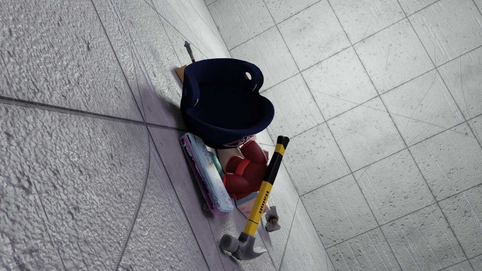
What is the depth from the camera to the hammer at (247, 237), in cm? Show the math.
Edges: (289, 138), (225, 251)
True span across the view ~ 31.9 cm
Apparent span = sqrt((289 - 225)**2 + (251 - 138)**2) = 130 px
Focal length ~ 350 px
Depth = focal length * true span / apparent span = 350 * 31.9 / 130 = 85.9 cm
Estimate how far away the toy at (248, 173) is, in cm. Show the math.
Edges: (226, 190), (267, 151)
True span across the view ~ 15.5 cm
Apparent span = sqrt((267 - 226)**2 + (190 - 151)**2) = 57 px
Depth = focal length * true span / apparent span = 350 * 15.5 / 57 = 95.2 cm
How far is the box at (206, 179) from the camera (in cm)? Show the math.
Edges: (186, 133), (224, 215)
True span across the view ~ 21.4 cm
Apparent span = sqrt((224 - 186)**2 + (215 - 133)**2) = 90 px
Depth = focal length * true span / apparent span = 350 * 21.4 / 90 = 83.2 cm
